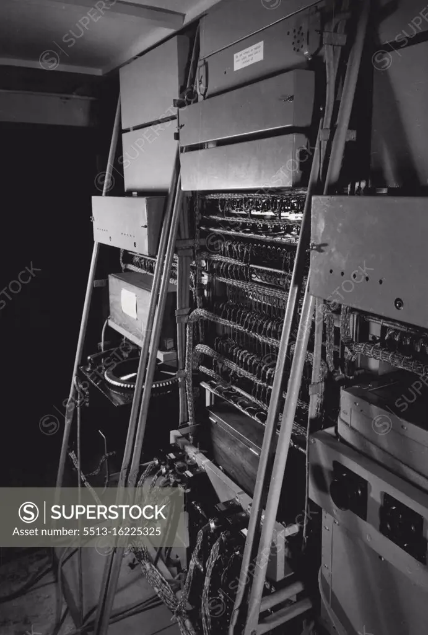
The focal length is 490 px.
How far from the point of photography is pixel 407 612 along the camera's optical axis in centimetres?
121

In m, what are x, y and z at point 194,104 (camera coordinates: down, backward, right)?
(-0.80, -1.86, -0.07)

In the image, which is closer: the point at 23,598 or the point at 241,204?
the point at 241,204

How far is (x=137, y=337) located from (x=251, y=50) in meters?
1.48

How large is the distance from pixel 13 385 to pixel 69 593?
4.95ft

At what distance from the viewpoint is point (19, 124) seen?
10.1ft

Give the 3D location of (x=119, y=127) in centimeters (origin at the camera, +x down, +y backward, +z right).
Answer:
(-121, -314, -60)

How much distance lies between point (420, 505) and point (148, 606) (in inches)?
79.4

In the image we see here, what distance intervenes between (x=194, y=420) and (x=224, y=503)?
1.63 ft

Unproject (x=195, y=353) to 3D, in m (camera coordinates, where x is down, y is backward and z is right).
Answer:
(0.17, -2.38, -0.09)

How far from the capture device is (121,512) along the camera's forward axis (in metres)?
2.30

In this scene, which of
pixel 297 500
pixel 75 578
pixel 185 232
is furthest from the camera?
pixel 75 578

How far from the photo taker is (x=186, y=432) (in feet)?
8.07

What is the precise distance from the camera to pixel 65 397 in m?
3.71

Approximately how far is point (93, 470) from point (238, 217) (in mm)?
2383

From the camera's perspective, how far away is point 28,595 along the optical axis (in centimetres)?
267

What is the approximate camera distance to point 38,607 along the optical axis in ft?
8.50

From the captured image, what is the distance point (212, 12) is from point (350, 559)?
1.89 m

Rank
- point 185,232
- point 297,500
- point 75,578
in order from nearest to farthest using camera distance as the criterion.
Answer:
point 297,500 < point 185,232 < point 75,578

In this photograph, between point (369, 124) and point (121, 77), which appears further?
point (121, 77)

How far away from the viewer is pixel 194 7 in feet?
6.22

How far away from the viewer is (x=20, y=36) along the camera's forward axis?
239 centimetres

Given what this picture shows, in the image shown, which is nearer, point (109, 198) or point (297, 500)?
point (297, 500)
